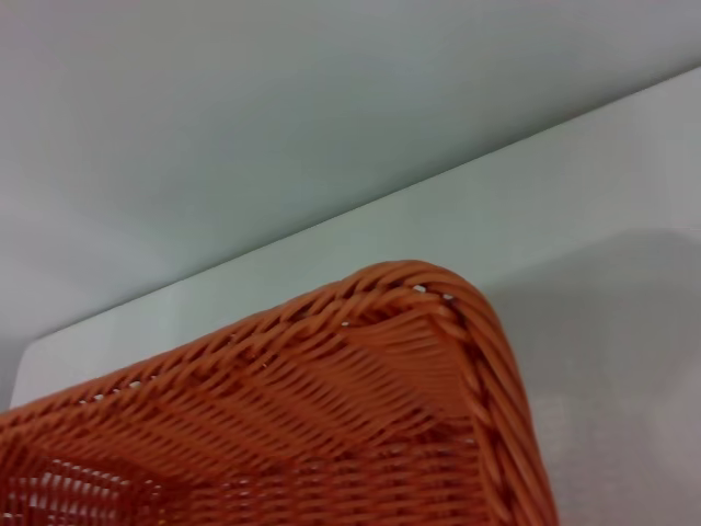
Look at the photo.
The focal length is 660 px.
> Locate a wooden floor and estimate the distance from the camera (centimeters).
I don't see a wooden floor.
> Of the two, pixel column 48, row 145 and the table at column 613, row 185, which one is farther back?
Pixel column 48, row 145 is deeper.
